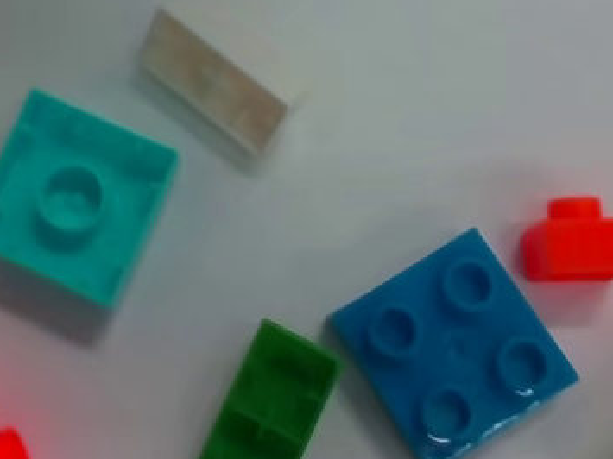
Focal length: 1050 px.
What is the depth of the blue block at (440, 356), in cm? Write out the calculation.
Real size ≈ 3.1 cm
Endpoints: (379, 399), (526, 298)
Apparent size = sqrt((526 - 379)^2 + (399 - 298)^2) = 178 px
Distance = focal length * real size / apparent size = 1050 * 3.1 / 178 = 18.3 cm
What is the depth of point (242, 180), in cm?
20.6
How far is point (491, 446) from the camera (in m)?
0.191
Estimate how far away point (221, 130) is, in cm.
20.8
